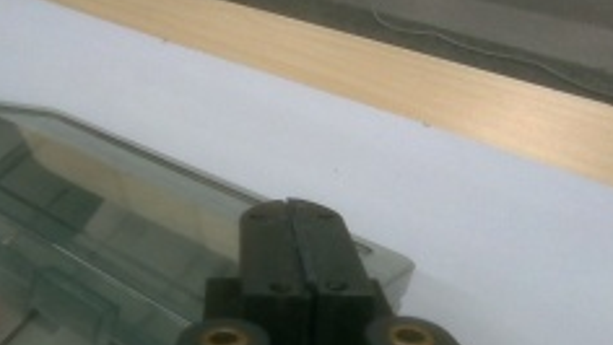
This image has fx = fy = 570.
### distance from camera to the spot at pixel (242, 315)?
3.1 inches

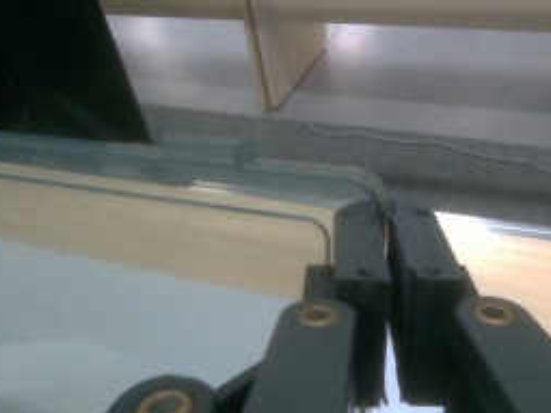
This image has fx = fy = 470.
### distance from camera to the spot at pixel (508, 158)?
52.1 inches

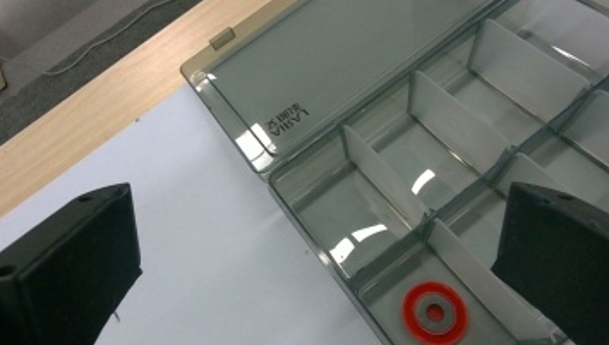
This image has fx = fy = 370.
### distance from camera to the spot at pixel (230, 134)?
9.5 inches

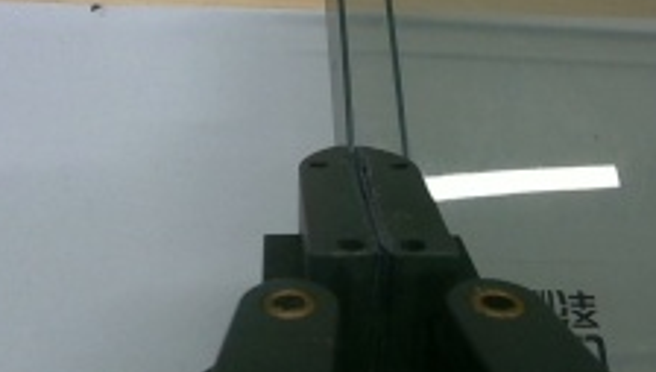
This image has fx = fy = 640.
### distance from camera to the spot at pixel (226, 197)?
5.8 inches

